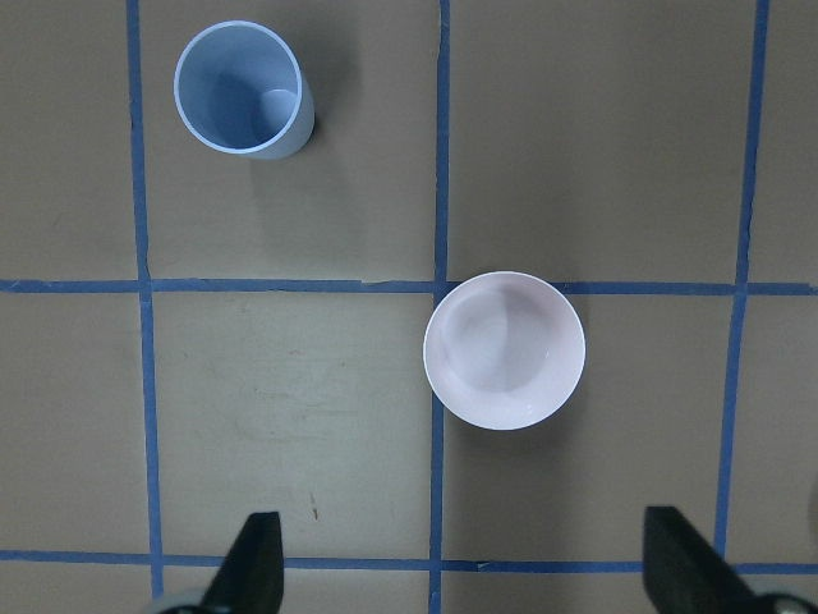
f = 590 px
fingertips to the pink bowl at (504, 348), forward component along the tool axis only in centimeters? 32.3
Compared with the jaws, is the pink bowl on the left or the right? right
